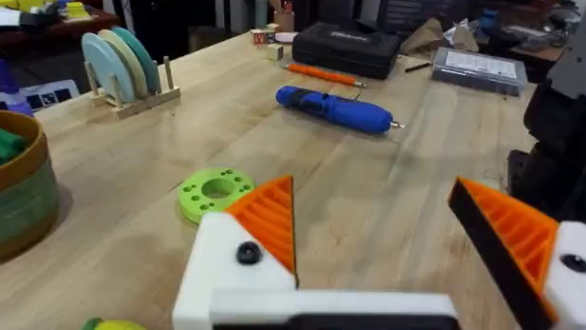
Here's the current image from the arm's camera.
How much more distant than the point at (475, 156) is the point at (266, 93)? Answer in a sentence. In this image, the point at (266, 93) is behind the point at (475, 156) by roughly 13.8 centimeters.
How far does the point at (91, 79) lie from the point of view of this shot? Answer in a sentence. The picture puts the point at (91, 79) at a depth of 58.7 centimeters.
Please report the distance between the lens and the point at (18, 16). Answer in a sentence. The estimated depth of the point at (18, 16) from the camera is 121.7 centimeters.
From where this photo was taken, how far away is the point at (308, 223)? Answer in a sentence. The point at (308, 223) sits 39.7 centimeters from the camera.
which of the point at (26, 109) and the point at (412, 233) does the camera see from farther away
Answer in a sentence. Of the point at (26, 109) and the point at (412, 233), the more remote from the camera is the point at (26, 109).
